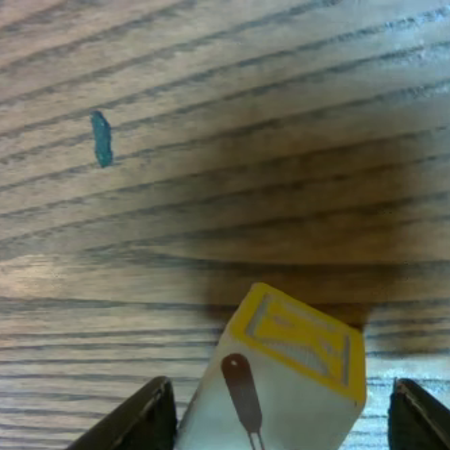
Query: Need depth of the block @ (276, 406) from the camera.
Result: About 8.2 cm
